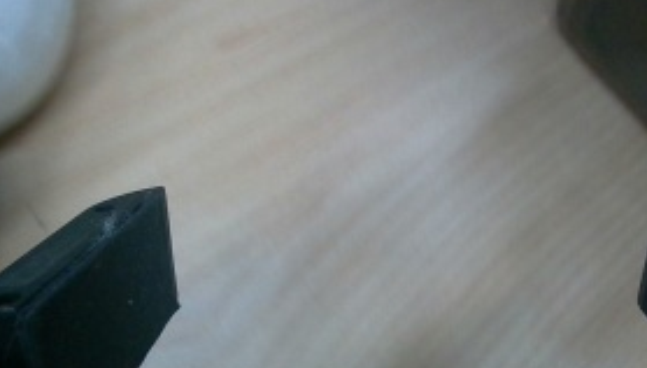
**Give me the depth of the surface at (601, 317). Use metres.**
Somewhere near 0.156 metres.

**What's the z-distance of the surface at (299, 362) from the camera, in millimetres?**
About 156 millimetres from the camera.

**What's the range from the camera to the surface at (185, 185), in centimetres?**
The surface at (185, 185) sits about 19.1 centimetres away.

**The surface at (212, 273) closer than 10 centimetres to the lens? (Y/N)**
N

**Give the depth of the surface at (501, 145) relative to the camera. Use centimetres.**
19.0 centimetres.

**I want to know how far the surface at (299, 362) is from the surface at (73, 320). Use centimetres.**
Somewhere around 10.1 centimetres.

